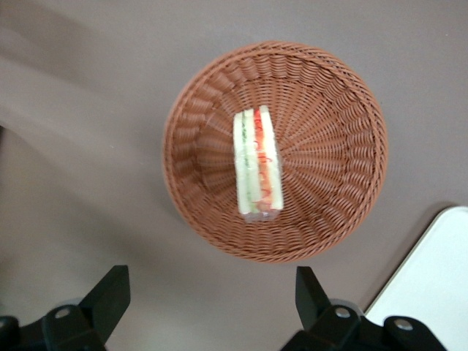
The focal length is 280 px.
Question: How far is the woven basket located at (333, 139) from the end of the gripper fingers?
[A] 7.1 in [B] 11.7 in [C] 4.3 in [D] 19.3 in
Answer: B

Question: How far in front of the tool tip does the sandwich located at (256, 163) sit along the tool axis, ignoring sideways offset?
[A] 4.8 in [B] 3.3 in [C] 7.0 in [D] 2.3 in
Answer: C

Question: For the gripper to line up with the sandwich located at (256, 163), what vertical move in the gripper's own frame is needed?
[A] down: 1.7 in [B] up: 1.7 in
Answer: B

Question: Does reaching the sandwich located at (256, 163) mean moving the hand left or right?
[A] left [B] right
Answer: B

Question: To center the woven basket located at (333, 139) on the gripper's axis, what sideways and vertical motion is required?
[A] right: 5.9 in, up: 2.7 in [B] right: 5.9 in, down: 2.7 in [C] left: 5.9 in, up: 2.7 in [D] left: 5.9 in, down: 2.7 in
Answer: A

